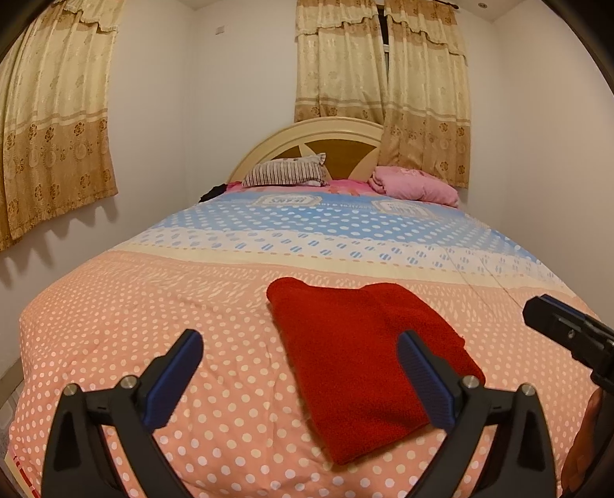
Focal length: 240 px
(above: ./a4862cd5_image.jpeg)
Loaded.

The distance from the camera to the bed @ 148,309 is 0.3 meters.
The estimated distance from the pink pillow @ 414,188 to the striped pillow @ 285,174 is 0.9 meters.
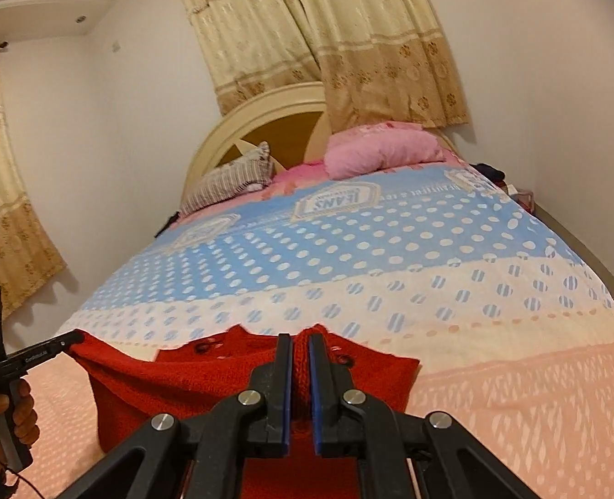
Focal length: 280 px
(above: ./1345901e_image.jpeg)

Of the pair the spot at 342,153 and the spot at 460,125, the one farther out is the spot at 460,125.
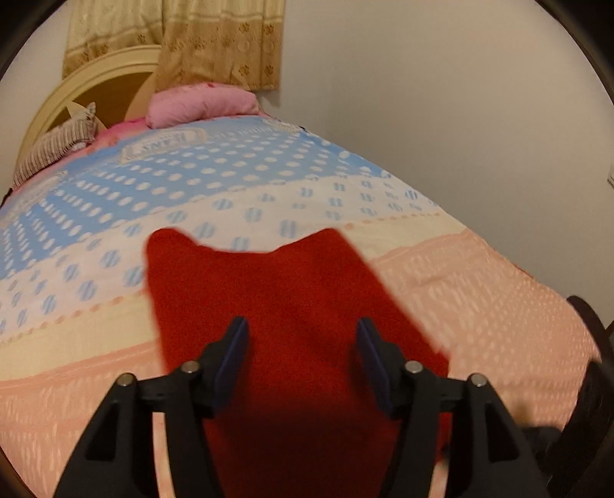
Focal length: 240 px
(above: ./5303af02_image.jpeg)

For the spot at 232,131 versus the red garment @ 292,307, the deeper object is the spot at 232,131.
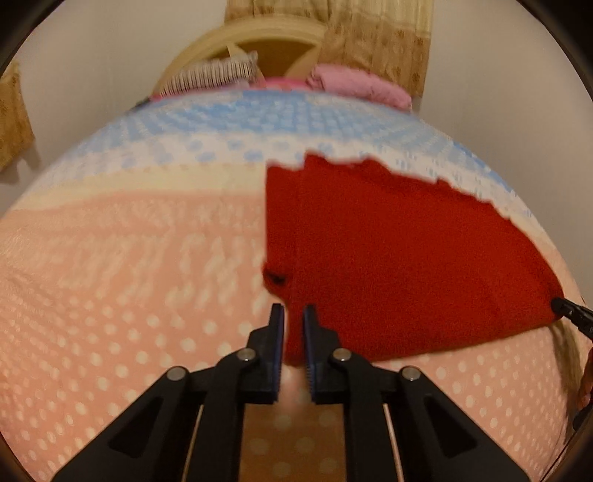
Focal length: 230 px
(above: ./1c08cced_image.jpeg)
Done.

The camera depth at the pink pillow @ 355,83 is 0.9 meters.
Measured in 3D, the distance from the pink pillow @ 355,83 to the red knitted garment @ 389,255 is 1.2 meters.
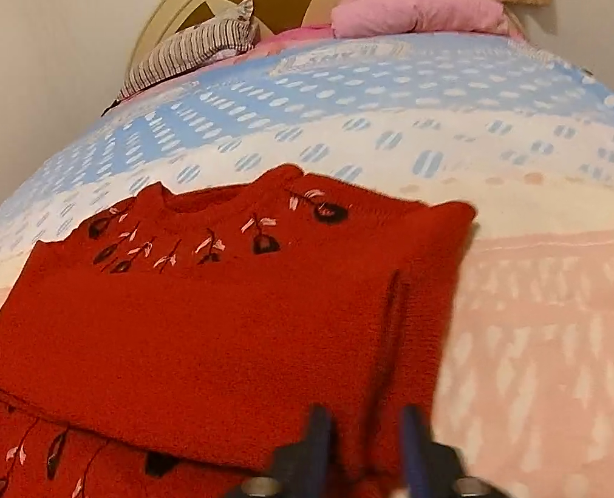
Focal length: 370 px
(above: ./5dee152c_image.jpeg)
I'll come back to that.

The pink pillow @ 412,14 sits 0.9 meters from the camera.
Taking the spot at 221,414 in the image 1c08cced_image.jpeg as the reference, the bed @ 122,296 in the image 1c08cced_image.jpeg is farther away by 0.1 meters.
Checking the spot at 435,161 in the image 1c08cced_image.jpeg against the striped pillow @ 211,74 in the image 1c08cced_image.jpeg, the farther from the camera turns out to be the striped pillow @ 211,74 in the image 1c08cced_image.jpeg.
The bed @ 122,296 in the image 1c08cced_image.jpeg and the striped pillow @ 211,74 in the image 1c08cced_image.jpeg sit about 1.4 meters from each other.
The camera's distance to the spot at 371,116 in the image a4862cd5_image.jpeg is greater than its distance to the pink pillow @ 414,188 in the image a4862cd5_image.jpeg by 0.3 meters.
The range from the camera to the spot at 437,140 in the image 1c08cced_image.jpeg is 0.6 meters.
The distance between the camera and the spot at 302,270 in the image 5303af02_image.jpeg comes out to 0.2 meters.
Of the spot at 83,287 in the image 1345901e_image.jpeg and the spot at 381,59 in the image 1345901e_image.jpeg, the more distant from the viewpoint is the spot at 83,287 in the image 1345901e_image.jpeg.
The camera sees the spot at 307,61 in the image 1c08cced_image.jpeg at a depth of 1.1 meters.
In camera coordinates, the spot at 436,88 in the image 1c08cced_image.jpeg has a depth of 1.2 meters.
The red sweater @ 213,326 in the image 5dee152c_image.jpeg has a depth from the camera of 0.2 meters.
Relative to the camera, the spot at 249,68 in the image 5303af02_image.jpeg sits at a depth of 1.1 meters.
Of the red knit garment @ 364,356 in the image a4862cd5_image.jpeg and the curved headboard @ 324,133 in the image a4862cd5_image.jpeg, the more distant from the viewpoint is the curved headboard.
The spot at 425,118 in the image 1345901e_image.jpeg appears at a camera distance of 1.4 meters.
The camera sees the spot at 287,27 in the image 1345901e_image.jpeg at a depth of 1.3 meters.
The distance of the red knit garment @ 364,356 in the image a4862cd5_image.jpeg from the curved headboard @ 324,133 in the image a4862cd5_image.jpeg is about 1.9 meters.
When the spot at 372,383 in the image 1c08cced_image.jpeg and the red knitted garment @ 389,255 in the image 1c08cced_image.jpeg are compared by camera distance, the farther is the red knitted garment @ 389,255 in the image 1c08cced_image.jpeg.
